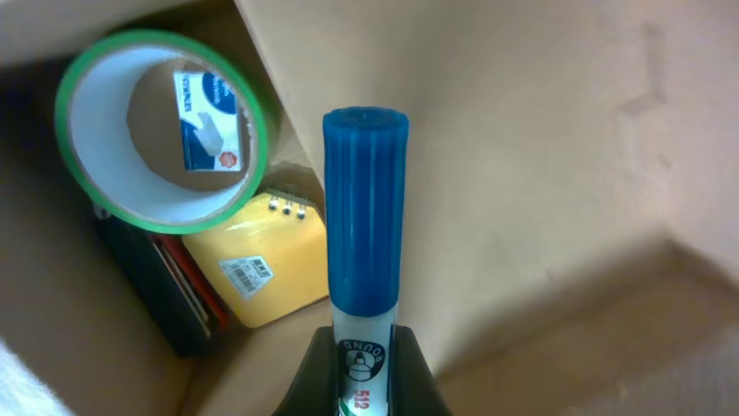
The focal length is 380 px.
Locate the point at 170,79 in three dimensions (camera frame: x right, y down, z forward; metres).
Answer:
(-0.105, -0.068, 0.197)

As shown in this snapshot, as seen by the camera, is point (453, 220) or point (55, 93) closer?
point (453, 220)

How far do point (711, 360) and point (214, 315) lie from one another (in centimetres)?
24.7

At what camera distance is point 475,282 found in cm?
15.4

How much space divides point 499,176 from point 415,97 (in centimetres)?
4.4

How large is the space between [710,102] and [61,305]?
0.27 meters

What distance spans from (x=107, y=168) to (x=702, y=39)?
0.834 ft

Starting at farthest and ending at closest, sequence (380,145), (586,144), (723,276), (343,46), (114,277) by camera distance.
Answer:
1. (114,277)
2. (723,276)
3. (586,144)
4. (343,46)
5. (380,145)

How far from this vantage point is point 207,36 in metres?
0.19

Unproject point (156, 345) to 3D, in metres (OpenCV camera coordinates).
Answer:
(-0.116, 0.075, 0.203)

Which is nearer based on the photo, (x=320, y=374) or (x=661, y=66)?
(x=320, y=374)

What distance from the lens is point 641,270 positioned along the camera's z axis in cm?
16.6

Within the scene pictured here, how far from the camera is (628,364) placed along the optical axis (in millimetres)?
150

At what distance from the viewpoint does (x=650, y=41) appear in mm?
132

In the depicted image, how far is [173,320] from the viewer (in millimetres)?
211

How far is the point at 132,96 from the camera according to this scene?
0.642ft

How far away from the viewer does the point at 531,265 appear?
0.512 feet

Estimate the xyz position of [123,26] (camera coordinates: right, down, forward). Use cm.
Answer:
(-10.4, -7.7, 15.7)

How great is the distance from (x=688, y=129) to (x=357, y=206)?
0.15m

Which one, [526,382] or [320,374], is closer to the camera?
[320,374]

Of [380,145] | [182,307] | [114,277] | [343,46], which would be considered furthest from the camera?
[182,307]

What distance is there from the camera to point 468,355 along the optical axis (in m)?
0.17

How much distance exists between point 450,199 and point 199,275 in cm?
16.9
